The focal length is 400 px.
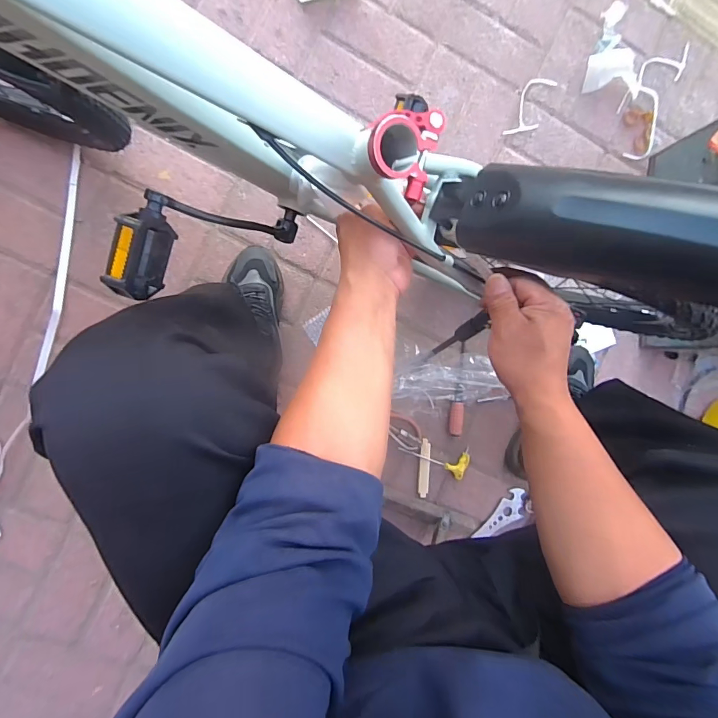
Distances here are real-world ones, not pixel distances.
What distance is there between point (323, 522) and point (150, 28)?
317 millimetres

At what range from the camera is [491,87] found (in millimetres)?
771

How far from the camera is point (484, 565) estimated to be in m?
0.44

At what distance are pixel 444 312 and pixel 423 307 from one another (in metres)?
0.04

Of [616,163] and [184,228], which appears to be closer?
[184,228]

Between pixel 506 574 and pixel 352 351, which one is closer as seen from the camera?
pixel 352 351

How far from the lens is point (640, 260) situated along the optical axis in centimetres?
27.7

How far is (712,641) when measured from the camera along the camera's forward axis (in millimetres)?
273

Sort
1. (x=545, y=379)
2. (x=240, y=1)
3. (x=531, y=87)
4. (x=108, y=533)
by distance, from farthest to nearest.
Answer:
(x=531, y=87) > (x=240, y=1) > (x=545, y=379) > (x=108, y=533)

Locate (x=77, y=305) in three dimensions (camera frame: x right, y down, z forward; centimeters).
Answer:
(-49.6, -9.4, 70.4)

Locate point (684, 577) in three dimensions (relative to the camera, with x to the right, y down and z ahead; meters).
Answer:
(0.246, 0.165, 0.303)

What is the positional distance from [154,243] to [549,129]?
775mm

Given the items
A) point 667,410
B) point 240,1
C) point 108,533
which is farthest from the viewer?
point 240,1

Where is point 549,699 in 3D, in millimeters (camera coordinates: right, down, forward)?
(119, 213, 250)

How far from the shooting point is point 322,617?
0.24 meters

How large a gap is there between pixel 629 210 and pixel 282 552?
30.7cm

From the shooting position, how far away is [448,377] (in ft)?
2.61

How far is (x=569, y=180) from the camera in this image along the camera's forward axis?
0.27 m

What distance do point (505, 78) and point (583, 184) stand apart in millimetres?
685

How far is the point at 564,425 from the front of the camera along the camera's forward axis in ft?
1.14

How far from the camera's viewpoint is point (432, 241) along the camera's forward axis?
382 millimetres

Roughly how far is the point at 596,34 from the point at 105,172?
0.96 meters

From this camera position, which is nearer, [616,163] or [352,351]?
[352,351]
